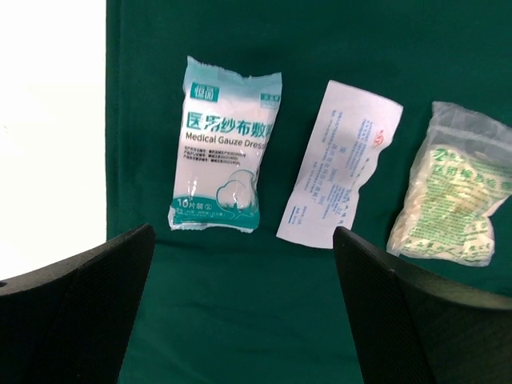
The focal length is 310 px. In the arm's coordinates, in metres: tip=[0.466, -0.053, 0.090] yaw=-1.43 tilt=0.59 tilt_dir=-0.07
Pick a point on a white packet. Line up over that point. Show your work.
White packet: pixel (356, 124)
Where the gripper would land: (234, 198)
Gap right in the picture ≈ 0.079 m
Gap up in the picture ≈ 0.044 m
Picture right, in the arm's axes = (cos(yaw), sin(yaw)) = (cos(-1.43), sin(-1.43)) = (0.140, -0.990)
Picture up, in the arm's axes = (-sin(yaw), cos(yaw)) = (0.990, 0.140)
Move = gap right × picture right + gap up × picture up = 0.079 × (0.140, -0.990) + 0.044 × (0.990, 0.140) = (0.055, -0.072) m
New position = tip + move = (0.466, -0.053) + (0.055, -0.072) = (0.521, -0.125) m
Length of the move = √(0.055² + (-0.072)²) = 0.091 m
Lined up before the move (within 0.02 m)? 0.091 ≥ 0.02, so no
